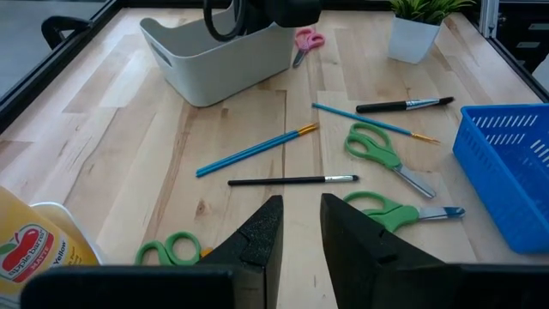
Q1. Along the viewing direction, how far away is the yellow-orange bottle at (34, 249)? Reply in plain English.
A1. Relative to the camera, the yellow-orange bottle at (34, 249) sits at a depth of 154 mm.

Q2. Along the viewing direction, how far away is point (230, 113)? Reply in plain English.
A2. Relative to the camera, point (230, 113) sits at a depth of 374 mm.

Q3. Along the viewing direction, how far away is point (413, 94)? Reply in plain English.
A3. Relative to the camera, point (413, 94) sits at a depth of 403 mm.

Q4. Along the viewing direction, how far away is point (254, 225)? Reply in plain English.
A4. Relative to the camera, point (254, 225) sits at a depth of 78 mm.

Q5. Along the viewing direction, how far away is point (210, 67)? Reply in plain English.
A5. Relative to the camera, point (210, 67) sits at a depth of 341 mm.

Q6. Along the viewing direction, how far away is point (395, 259)? Reply in plain English.
A6. Relative to the camera, point (395, 259) sits at a depth of 59 mm.

Q7. Looking at this photo, what's the depth of point (153, 69)? Reply in plain English.
A7. By my estimate, point (153, 69) is 445 mm from the camera.

